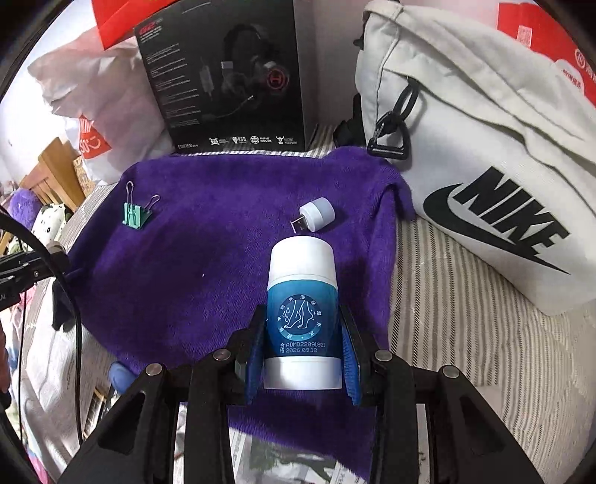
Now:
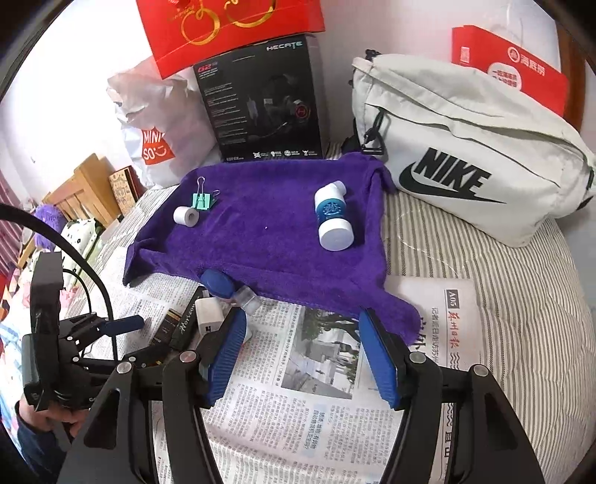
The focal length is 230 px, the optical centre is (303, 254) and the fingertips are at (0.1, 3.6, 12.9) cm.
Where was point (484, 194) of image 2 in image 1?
[549, 257]
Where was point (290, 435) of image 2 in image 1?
out of view
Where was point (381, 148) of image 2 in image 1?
[403, 149]
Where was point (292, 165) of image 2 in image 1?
[253, 162]
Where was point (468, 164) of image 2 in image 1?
[544, 209]
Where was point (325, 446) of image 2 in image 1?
out of view
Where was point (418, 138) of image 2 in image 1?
[475, 145]
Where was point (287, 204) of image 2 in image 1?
[243, 225]
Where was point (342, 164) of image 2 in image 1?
[329, 166]
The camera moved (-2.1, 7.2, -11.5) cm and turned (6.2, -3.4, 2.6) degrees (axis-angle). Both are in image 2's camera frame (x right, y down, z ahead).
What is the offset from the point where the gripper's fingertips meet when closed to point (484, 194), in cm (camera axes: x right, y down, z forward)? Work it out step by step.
Same point in image 1: (549, 257)
Lens distortion: too large to triangulate
Depth by eye ~ 19.6 cm
Right of the camera ~ 20.7 cm
Down from the camera ~ -6.9 cm
Offset = (right, down, depth) - fingertips = (20.7, -6.9, 19.6) - (0.1, 3.6, 12.9) = (20.6, -10.5, 6.7) cm
Between the fingers? no
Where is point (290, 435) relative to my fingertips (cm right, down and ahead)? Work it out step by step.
Same point in image 1: out of view, so can't triangulate
Depth by eye ~ 14.0 cm
Right of the camera ~ -1.0 cm
Down from the camera ~ 14.4 cm
Offset = (right, down, depth) - fingertips = (-1.0, 14.4, 14.0) - (0.1, 3.6, 12.9) = (-1.1, 10.8, 1.1) cm
Between the fingers? no
